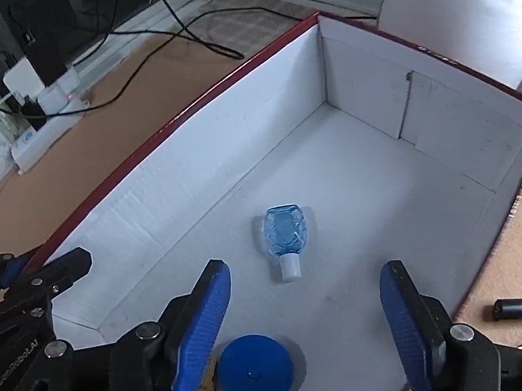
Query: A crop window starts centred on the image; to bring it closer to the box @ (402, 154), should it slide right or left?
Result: Right
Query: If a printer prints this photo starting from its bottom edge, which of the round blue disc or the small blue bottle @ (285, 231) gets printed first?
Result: The round blue disc
